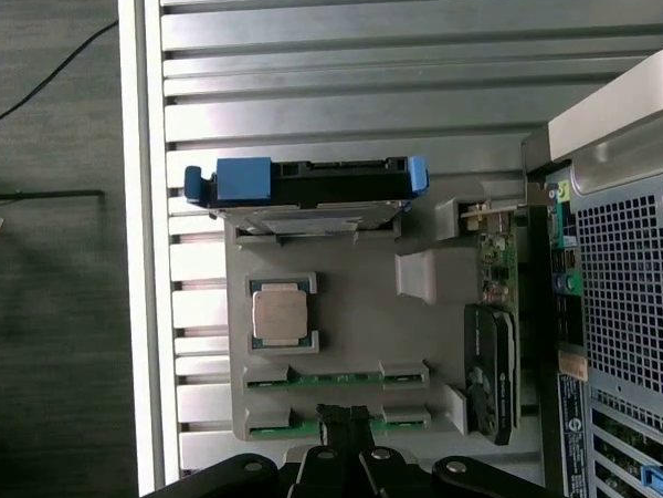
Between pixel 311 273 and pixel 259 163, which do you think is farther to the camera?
pixel 311 273

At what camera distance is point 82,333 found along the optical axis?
1205 mm

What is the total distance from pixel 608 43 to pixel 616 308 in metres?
0.245

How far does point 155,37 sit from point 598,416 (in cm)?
47.6

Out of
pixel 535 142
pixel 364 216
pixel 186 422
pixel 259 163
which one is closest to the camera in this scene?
pixel 259 163

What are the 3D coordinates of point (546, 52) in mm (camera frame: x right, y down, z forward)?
(186, -170, 381)

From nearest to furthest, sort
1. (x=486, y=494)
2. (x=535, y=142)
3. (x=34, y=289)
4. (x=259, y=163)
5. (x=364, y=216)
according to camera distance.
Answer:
(x=486, y=494)
(x=259, y=163)
(x=364, y=216)
(x=535, y=142)
(x=34, y=289)

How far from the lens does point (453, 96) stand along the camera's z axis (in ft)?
1.238

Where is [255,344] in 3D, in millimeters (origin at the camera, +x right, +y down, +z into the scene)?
(-61, 77, 348)

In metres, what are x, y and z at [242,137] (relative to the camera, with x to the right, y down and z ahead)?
(-0.077, -0.095, 0.374)

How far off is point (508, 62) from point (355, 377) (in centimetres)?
29.8

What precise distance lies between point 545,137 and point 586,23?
0.142 meters

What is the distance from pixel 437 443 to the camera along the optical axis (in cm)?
36.0

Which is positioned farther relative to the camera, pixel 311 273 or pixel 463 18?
pixel 463 18

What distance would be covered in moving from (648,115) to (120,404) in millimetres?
1324

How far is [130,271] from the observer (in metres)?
0.369

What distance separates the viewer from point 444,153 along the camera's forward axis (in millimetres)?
374

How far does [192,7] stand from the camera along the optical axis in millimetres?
381

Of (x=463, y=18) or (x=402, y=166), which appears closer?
(x=402, y=166)

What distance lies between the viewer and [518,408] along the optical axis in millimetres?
286

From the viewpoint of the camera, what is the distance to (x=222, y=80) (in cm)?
37.7

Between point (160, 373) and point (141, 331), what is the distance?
3.9 cm

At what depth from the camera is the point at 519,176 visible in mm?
374
